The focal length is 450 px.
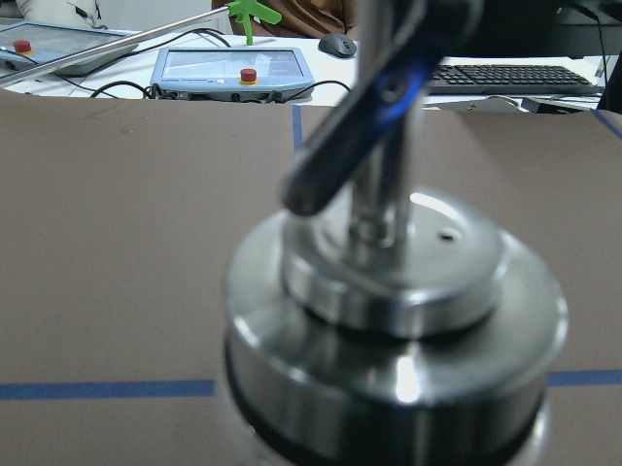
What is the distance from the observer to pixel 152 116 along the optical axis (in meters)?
0.51

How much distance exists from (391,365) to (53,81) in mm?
916

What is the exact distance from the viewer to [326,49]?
3.512ft

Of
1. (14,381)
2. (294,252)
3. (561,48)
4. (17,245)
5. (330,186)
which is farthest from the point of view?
(561,48)

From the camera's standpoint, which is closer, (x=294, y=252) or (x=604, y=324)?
(x=294, y=252)

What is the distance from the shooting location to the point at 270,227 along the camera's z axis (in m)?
0.16

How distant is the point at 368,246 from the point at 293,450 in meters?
0.07

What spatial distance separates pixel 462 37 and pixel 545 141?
495 mm

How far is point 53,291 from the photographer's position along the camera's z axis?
11.73 inches

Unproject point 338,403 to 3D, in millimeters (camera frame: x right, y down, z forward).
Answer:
(7, 46, 120)

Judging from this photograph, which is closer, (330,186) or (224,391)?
(330,186)

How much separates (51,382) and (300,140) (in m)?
0.33

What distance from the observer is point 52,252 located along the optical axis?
327 millimetres

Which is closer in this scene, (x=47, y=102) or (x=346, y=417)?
(x=346, y=417)

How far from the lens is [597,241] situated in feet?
1.25

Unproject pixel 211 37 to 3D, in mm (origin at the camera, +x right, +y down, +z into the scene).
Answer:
(-243, -468, 1082)

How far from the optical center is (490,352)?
12.7 centimetres

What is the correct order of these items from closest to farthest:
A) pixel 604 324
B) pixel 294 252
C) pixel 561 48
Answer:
pixel 294 252
pixel 604 324
pixel 561 48

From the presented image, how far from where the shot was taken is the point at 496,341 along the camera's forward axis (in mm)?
130

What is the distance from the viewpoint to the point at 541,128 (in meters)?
0.56

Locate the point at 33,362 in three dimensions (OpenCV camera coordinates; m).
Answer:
(-0.159, 0.075, 0.256)

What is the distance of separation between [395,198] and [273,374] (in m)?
0.06

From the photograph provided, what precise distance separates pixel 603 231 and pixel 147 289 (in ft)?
1.25
